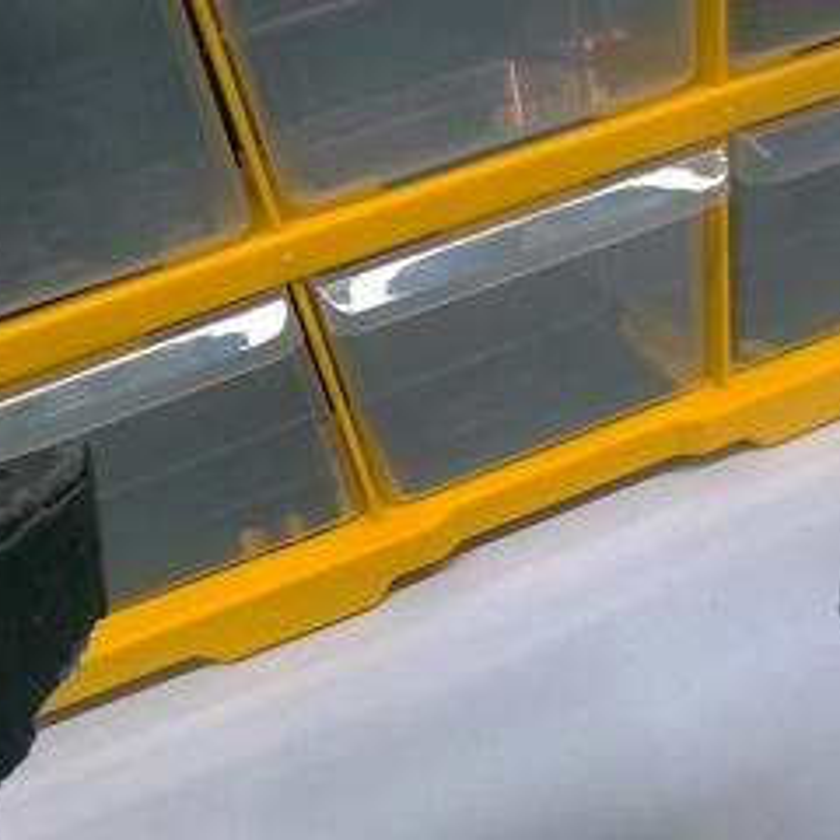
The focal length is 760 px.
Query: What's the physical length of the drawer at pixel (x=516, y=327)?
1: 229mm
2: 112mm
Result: 2
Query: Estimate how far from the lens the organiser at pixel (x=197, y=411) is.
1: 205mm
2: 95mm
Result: 1
